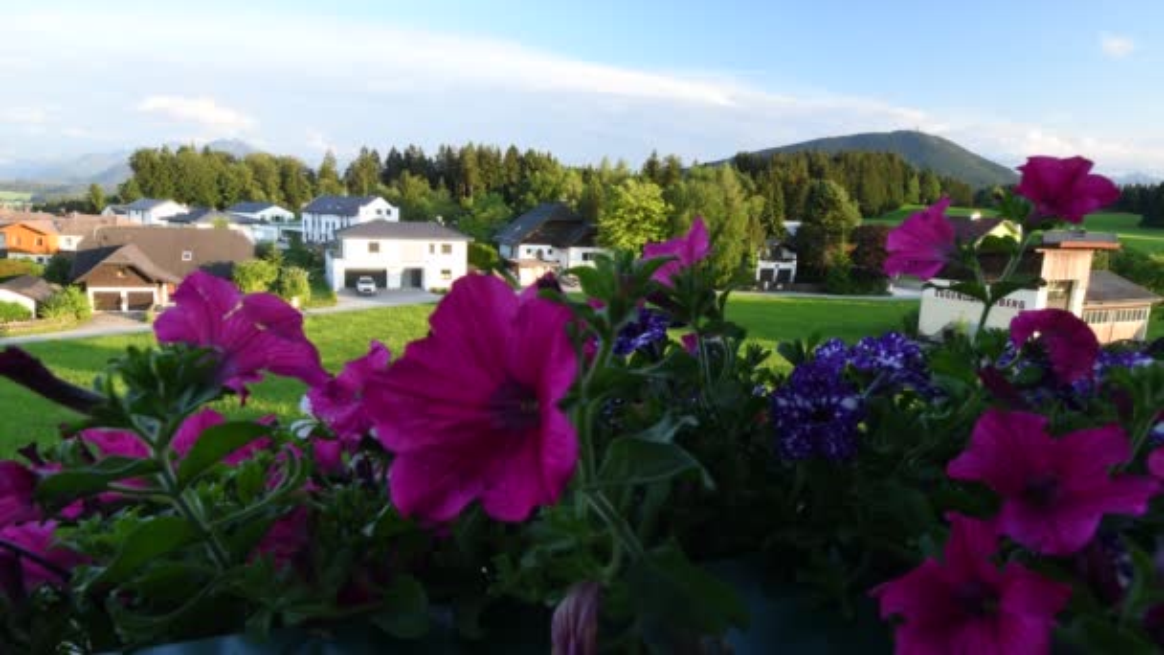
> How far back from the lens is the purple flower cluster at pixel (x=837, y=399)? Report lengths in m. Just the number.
0.484
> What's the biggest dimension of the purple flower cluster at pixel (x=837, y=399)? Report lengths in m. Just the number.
0.090
